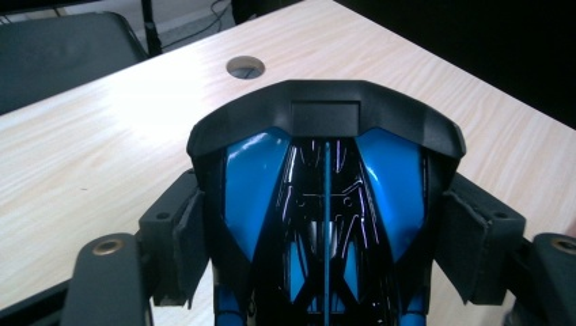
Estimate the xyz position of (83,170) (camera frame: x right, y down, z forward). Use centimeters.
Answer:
(-18.6, 0.7, 26.6)

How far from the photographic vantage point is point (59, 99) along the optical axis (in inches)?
12.36

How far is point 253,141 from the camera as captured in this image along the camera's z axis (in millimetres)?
72

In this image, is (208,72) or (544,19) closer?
(208,72)

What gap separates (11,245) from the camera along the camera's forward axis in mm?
223

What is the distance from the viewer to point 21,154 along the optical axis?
0.885 ft

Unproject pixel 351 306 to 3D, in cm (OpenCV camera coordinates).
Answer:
(1.6, 3.6, 7.4)

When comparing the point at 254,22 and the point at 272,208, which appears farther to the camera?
the point at 254,22

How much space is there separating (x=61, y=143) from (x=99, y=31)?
652mm

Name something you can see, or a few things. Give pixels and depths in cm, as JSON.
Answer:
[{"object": "pale wooden desk", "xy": [102, 148], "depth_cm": 28.2}, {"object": "glossy blue-and-black car", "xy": [326, 197], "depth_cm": 7.2}]

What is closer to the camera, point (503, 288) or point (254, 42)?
point (503, 288)

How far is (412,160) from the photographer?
0.07m

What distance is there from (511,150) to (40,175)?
0.49 m

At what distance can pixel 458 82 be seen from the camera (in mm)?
408

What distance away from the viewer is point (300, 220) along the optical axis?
0.07 meters

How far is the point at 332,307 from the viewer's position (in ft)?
0.24

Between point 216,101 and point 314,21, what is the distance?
235 mm

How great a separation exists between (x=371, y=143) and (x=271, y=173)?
2.5cm
